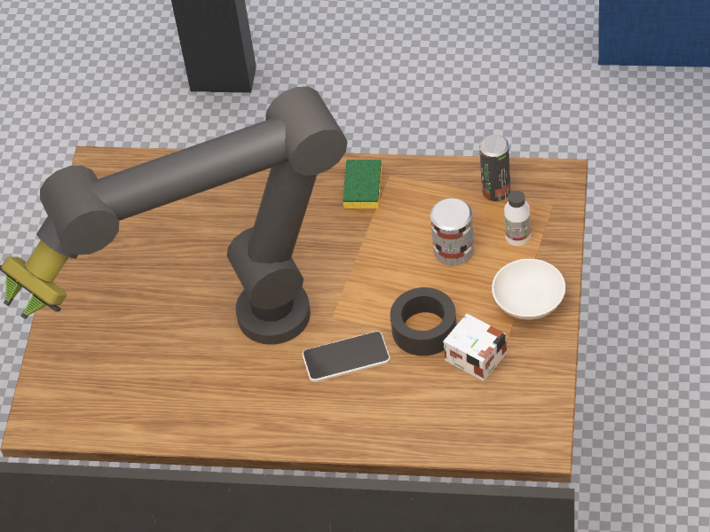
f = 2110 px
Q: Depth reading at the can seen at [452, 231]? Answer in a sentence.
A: In this image, the depth of the can seen at [452, 231] is roughly 3.73 m.
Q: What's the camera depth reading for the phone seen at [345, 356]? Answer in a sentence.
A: From the lens, the phone seen at [345, 356] is about 3.69 m away.
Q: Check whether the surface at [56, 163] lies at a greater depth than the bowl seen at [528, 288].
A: yes
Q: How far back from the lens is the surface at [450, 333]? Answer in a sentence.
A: The distance between the lens and the surface at [450, 333] is 3.64 m.
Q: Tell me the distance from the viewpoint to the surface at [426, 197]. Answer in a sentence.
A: The estimated depth of the surface at [426, 197] from the camera is 3.91 m.
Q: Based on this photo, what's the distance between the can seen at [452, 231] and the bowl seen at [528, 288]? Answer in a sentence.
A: The can seen at [452, 231] and the bowl seen at [528, 288] sit about 0.17 m from each other.
